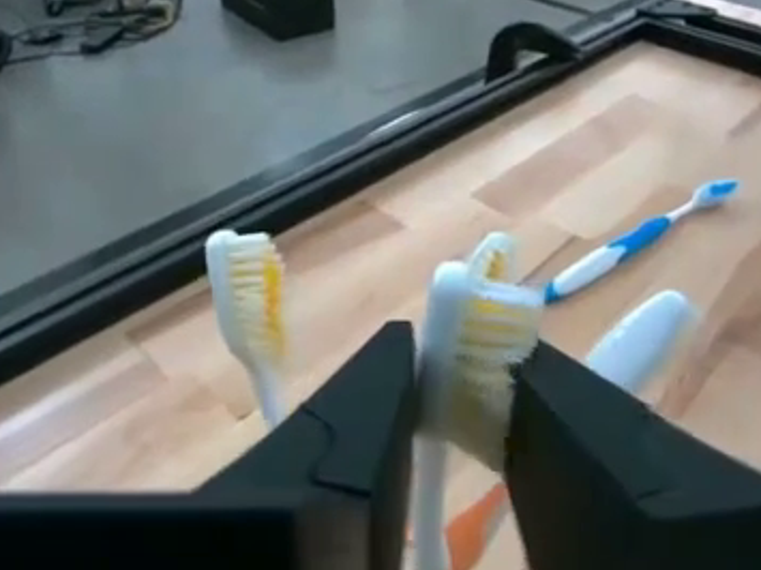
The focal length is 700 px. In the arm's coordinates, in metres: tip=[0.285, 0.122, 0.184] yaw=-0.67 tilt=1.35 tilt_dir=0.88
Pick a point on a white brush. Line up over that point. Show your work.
White brush: at (446, 341)
Spot straight below the gripper: (454, 350)
Offset right in the picture ~ -0.002 m
Offset up in the picture ~ -0.007 m
Picture right, in the arm's axes = (cos(yaw), sin(yaw)) = (cos(-0.67), sin(-0.67)) = (0.784, -0.621)
Picture up, in the arm's axes = (-sin(yaw), cos(yaw)) = (0.621, 0.784)
Move = offset right * picture right + offset up * picture up = -0.002 * (0.784, -0.621) + (-0.007) * (0.621, 0.784) = (-0.006, -0.004) m
New position = tip + move = (0.285, 0.122) + (-0.006, -0.004) = (0.279, 0.118) m
Distance to move = sqrt((-0.006)**2 + (-0.004)**2) = 0.007 m
Lined up already (within 0.02 m)? 0.007 < 0.02, so yes
